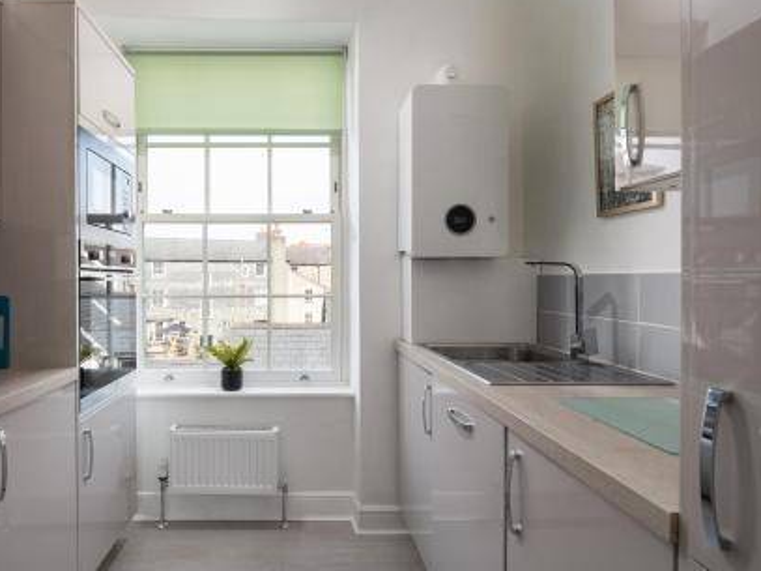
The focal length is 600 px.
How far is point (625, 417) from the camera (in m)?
1.293
